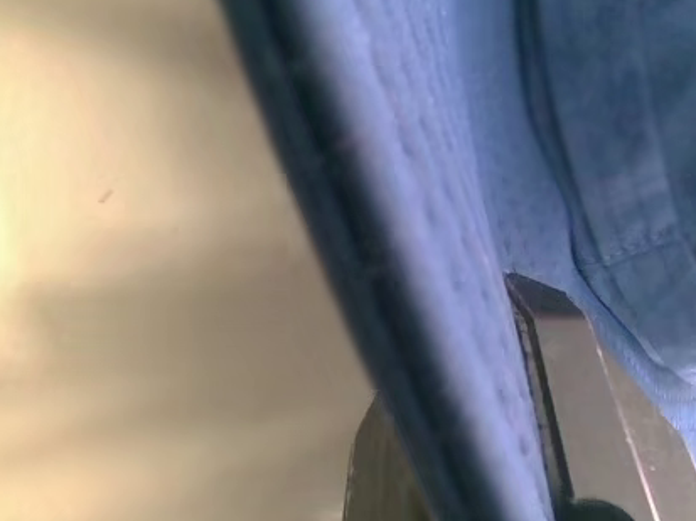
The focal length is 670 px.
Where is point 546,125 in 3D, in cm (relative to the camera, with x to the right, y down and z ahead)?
(3.5, -2.4, 11.4)

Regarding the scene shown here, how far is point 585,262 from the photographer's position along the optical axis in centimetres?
11.9

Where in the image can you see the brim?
(412,187)

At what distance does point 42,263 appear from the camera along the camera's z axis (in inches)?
3.12

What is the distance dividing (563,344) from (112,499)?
5.7 cm

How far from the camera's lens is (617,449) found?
0.060 meters

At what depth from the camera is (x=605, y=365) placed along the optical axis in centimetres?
6.7

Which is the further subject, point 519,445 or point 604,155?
point 604,155

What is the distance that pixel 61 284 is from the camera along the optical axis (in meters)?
0.080

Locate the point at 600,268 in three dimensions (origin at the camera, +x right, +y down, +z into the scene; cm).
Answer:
(4.6, 0.2, 12.0)

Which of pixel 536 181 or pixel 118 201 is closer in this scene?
pixel 118 201

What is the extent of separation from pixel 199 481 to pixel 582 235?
0.251 ft

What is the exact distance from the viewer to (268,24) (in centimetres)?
6.8

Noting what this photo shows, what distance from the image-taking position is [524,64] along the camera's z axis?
113 millimetres

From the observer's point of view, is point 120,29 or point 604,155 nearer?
point 120,29

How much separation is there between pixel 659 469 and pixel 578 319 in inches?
0.68

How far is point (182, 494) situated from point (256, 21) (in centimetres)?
5.8

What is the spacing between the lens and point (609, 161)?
115 mm
